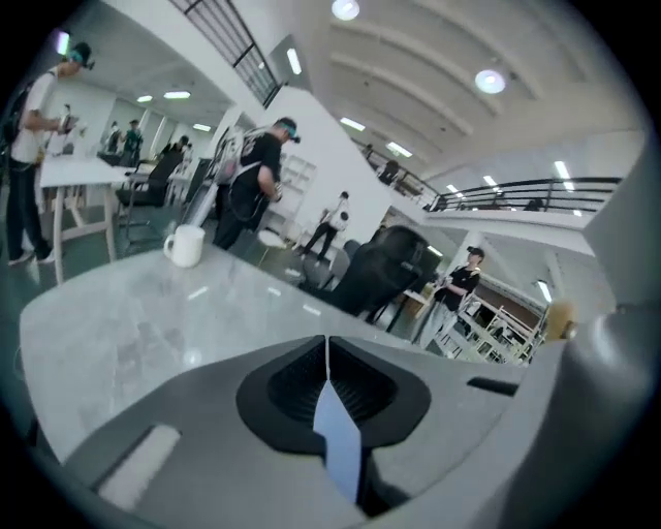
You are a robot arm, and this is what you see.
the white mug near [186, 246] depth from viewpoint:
0.34 m
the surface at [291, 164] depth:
3.00 m
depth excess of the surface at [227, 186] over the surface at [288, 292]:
0.41 m
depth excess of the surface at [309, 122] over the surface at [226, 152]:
1.91 m
